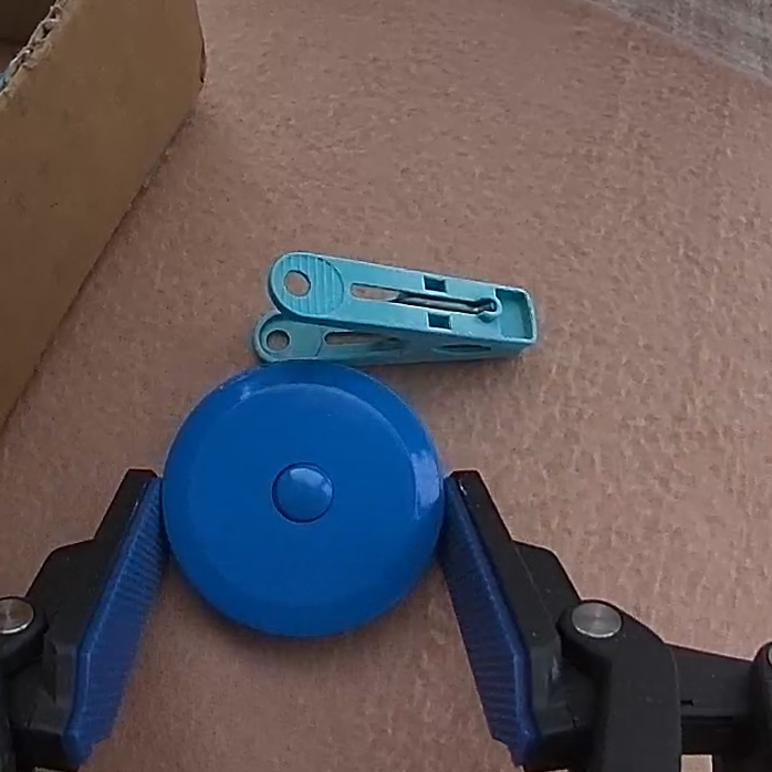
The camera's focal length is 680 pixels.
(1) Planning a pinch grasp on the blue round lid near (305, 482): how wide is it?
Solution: about 4.8 centimeters
